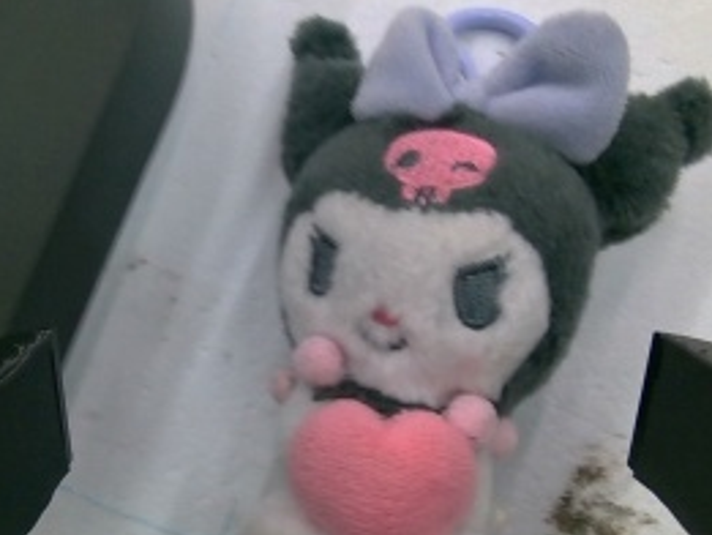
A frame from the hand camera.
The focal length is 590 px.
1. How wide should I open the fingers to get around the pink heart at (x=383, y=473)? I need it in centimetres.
Close to 2.7 cm.
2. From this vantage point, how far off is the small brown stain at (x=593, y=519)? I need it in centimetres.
The small brown stain at (x=593, y=519) sits about 13.4 cm away.
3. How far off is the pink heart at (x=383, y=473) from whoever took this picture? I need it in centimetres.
9.0 cm, roughly.
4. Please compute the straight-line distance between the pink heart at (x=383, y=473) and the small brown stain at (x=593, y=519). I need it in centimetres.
About 7.4 cm apart.
